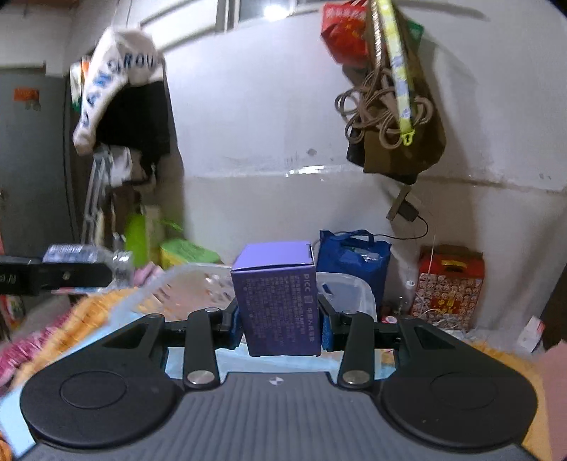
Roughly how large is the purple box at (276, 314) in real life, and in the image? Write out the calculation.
True span ≈ 5.6 cm
Opposite edges: (271, 242), (279, 355)
Span in pixels = √((279 − 271)² + (355 − 242)²) = 113 px
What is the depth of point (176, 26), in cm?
98.0
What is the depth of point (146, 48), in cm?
92.2
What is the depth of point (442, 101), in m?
0.693
